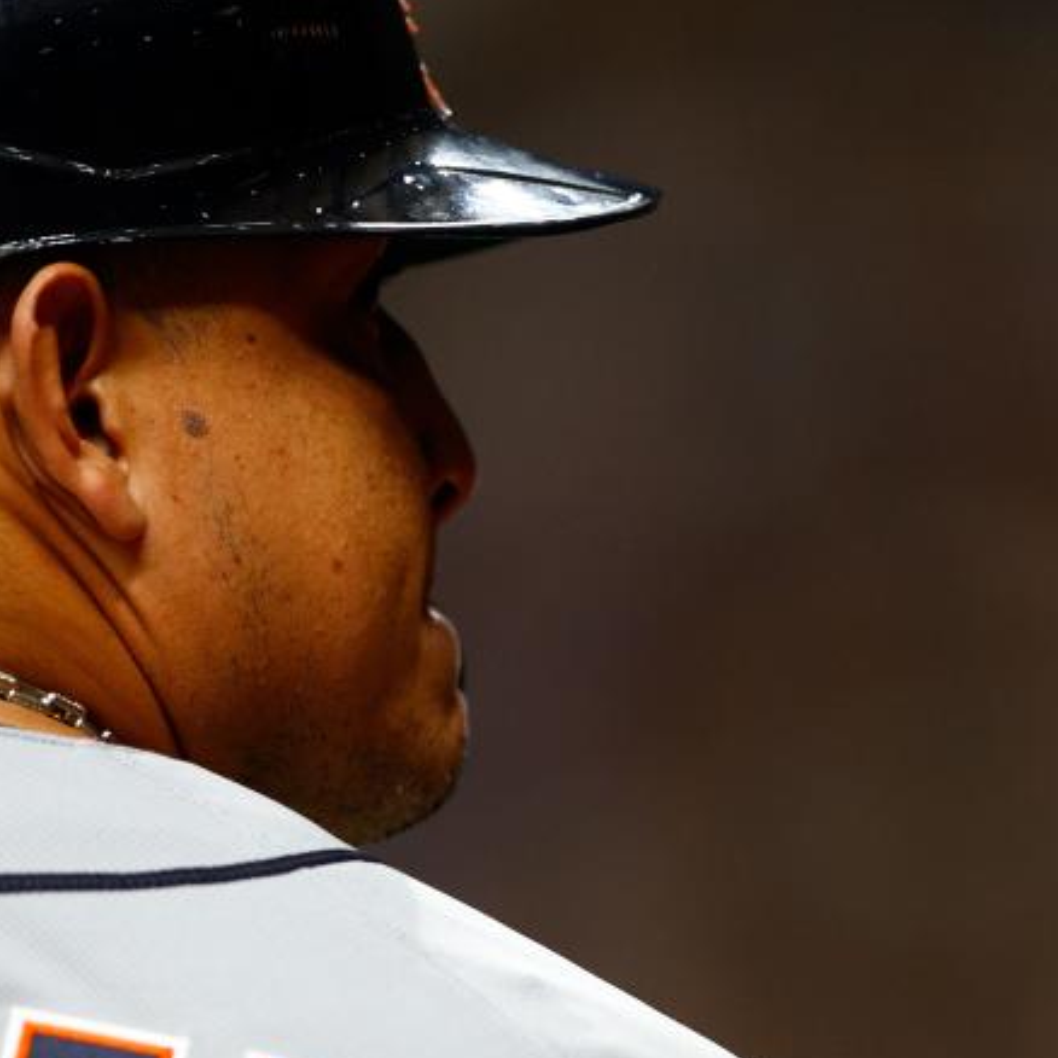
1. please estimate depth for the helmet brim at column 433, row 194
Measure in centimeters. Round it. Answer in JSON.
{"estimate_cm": 100}
